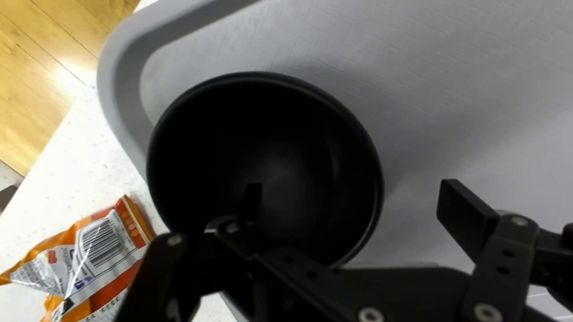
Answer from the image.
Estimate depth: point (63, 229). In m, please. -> 0.291
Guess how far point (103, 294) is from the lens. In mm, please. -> 252
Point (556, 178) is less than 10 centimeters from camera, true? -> no
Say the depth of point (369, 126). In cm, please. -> 20.8
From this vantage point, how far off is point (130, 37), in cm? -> 18.9
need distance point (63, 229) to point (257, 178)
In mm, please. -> 204
